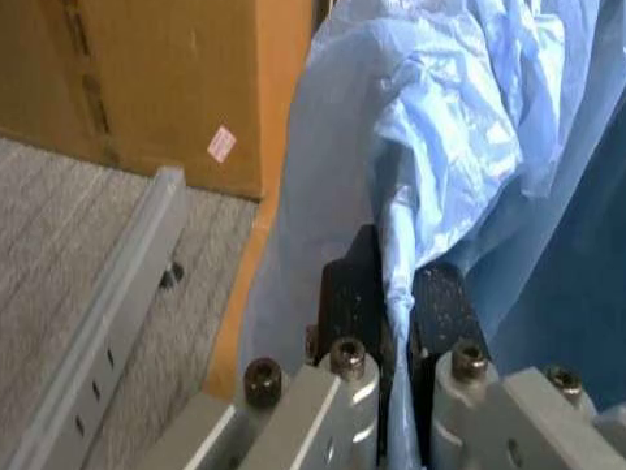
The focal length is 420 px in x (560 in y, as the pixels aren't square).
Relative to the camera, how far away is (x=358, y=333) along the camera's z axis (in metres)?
0.10

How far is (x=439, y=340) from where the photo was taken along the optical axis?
0.09m

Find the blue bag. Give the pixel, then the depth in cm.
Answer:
[457, 159], 11.5 cm

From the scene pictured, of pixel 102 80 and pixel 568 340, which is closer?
pixel 568 340

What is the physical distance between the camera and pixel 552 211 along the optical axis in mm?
186

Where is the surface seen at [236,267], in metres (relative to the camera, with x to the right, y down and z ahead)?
(-0.113, 0.037, 0.649)

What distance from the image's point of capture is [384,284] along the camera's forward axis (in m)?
0.10

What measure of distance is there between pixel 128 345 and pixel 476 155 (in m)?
0.48

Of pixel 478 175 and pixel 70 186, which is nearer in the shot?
pixel 478 175

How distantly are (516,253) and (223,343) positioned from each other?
44.6 centimetres

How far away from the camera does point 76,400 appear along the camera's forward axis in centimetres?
41.8

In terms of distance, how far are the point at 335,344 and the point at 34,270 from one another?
2.179 feet

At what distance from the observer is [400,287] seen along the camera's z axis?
3.90 inches

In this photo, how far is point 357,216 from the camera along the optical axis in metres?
0.13

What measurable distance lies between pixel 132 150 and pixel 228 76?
0.21 meters

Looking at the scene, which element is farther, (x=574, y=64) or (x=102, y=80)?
(x=102, y=80)

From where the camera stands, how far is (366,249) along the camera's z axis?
4.56 inches

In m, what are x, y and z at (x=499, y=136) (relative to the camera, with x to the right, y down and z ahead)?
(0.053, -0.021, 0.117)
